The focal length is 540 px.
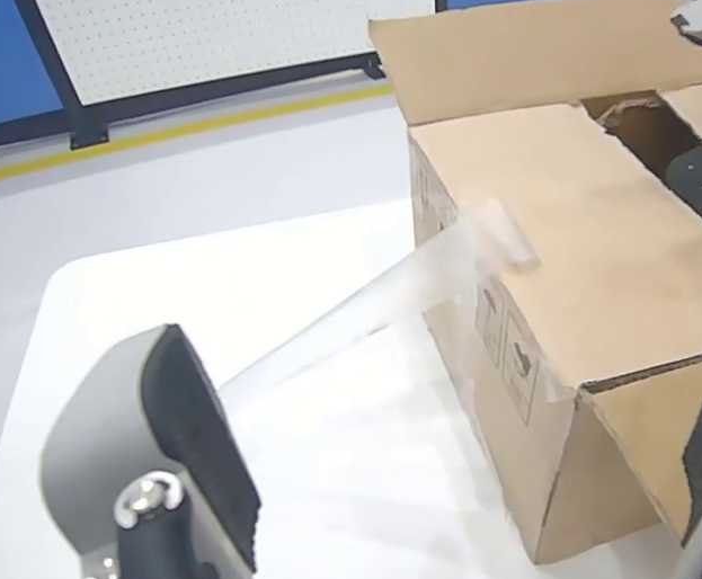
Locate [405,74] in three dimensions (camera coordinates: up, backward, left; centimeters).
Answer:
(14.9, -38.8, -3.8)

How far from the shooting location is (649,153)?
15.63 inches

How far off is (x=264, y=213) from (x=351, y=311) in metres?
1.490

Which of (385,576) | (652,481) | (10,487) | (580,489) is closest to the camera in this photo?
(652,481)

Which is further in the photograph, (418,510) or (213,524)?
(418,510)

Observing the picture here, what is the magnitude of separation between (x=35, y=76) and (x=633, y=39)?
2314 millimetres

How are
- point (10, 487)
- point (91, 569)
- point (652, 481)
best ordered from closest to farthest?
point (91, 569) → point (652, 481) → point (10, 487)

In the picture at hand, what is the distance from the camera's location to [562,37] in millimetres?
403

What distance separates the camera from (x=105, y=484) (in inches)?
3.45

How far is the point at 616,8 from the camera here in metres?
0.421

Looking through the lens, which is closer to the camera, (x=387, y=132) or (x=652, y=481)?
(x=652, y=481)

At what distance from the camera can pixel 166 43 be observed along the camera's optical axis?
2.236 metres

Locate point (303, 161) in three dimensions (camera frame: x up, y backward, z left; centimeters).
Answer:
(44.0, -196.0, 15.7)

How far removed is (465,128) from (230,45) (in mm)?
2184

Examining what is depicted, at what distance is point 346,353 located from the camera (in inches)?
17.11

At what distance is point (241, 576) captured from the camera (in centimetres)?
9.0

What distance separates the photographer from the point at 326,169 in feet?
6.250

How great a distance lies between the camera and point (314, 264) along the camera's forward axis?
52.2 centimetres

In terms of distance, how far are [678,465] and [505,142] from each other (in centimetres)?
23.1

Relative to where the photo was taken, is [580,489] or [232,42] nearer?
[580,489]

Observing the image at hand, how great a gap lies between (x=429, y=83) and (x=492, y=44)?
66 mm

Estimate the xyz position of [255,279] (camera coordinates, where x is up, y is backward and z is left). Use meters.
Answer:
(0.008, -0.517, 0.086)

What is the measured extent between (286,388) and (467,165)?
214 mm
